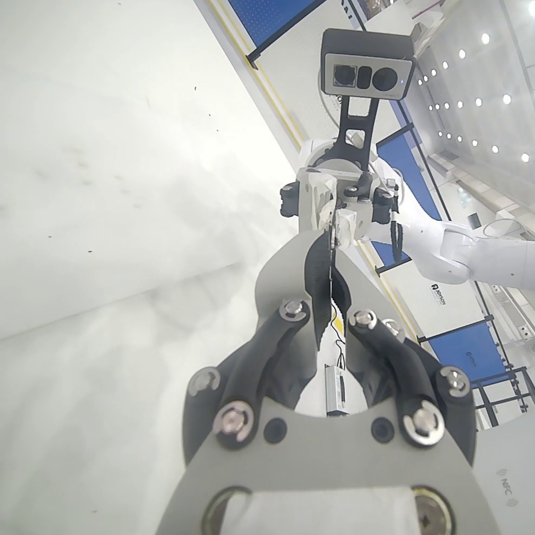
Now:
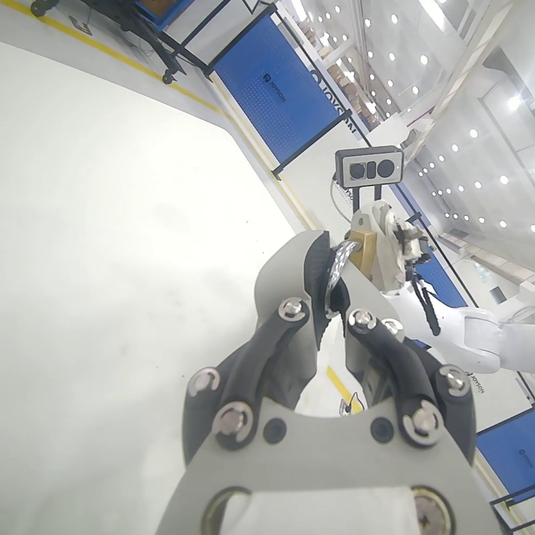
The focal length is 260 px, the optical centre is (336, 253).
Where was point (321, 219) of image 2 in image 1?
[305, 124]
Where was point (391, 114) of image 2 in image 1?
[396, 1]
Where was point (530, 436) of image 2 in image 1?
[478, 342]
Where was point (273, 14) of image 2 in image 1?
out of view
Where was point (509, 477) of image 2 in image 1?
hidden
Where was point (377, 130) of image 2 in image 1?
[377, 18]
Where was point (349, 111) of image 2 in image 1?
out of view
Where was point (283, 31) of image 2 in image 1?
out of view
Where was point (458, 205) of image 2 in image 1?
[453, 124]
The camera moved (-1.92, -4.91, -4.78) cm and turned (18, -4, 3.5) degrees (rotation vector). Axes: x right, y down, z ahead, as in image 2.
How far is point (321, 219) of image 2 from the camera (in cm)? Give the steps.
Same point in image 1: (305, 124)
Lens distortion: small
Without the rotation = (305, 124) rotated by (-18, 4, -3.5) degrees = (321, 216)
Disparity in y = 216 − 219 = -3 px, too small to triangulate
Depth ≈ 327.0 cm
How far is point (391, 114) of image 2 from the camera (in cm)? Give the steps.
Same point in image 1: (396, 1)
Lens distortion: too large to triangulate
Depth ≈ 663.9 cm
